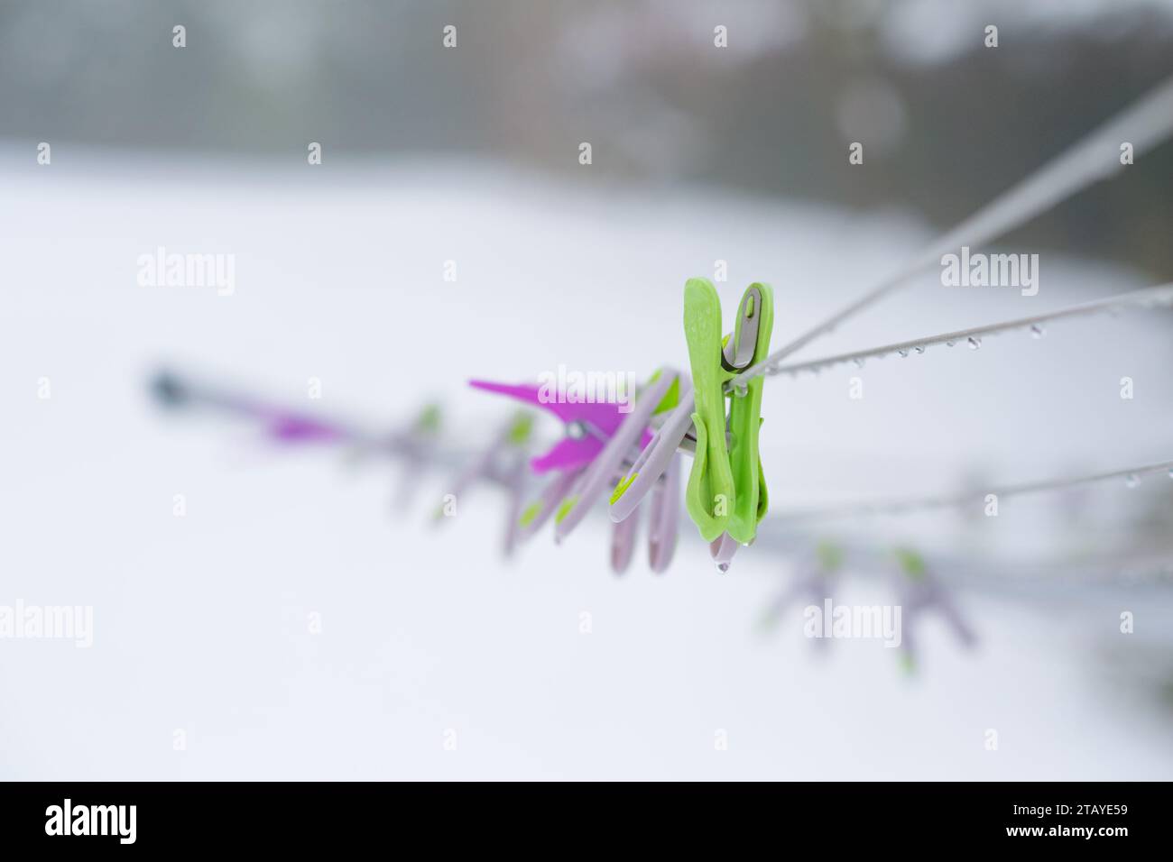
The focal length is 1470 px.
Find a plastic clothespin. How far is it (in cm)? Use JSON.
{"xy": [711, 428], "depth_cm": 39.1}
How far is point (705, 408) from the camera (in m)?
0.39
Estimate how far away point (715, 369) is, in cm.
38.9
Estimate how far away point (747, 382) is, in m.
0.39
